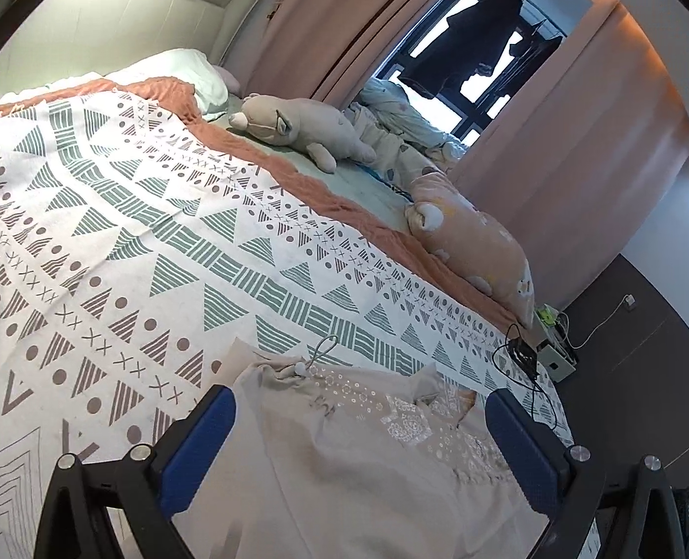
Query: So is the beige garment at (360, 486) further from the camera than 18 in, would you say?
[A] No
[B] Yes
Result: [A] No
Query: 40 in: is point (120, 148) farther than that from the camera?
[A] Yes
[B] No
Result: [B] No
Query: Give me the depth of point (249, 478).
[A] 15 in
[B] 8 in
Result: [B] 8 in
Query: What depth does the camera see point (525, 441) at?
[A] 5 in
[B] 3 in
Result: [B] 3 in
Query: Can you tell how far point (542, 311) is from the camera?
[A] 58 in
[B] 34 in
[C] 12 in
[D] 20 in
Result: [A] 58 in
